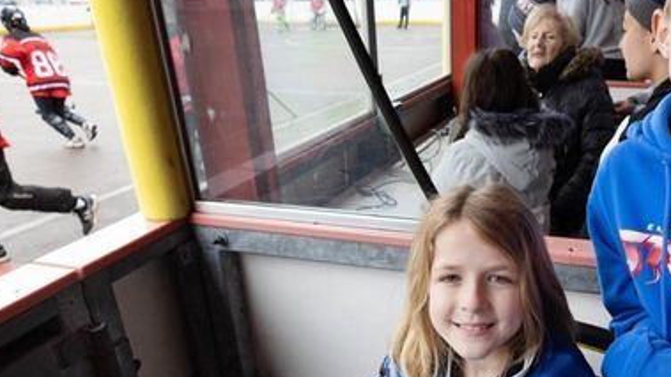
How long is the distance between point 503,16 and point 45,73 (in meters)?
3.28

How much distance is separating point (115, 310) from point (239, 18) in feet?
2.84

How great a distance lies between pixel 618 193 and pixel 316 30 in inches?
59.4

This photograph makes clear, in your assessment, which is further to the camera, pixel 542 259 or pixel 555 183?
pixel 555 183

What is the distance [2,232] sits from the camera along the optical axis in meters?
3.72

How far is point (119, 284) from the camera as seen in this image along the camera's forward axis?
1.64 metres

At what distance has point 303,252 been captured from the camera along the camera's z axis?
5.40 ft

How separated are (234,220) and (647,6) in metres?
1.18

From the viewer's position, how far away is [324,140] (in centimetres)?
218

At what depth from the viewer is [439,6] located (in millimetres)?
4790

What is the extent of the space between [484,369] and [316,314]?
813 millimetres

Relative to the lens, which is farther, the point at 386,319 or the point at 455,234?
the point at 386,319

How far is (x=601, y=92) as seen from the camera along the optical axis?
76.4 inches

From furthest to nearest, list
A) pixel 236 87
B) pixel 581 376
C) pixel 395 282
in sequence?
pixel 236 87
pixel 395 282
pixel 581 376

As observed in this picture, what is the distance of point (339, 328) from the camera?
1.74m

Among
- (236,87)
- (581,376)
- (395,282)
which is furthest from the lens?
(236,87)

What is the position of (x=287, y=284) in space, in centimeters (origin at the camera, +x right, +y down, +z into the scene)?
(-12, 27, 176)

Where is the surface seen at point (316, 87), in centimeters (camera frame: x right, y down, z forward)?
(-5, -36, 233)

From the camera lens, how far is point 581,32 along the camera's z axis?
11.6ft

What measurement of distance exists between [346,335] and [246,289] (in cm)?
32

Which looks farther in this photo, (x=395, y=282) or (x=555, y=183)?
(x=555, y=183)

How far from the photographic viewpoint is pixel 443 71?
15.8ft

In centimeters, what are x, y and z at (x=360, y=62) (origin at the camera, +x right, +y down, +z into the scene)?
(6, -28, 139)
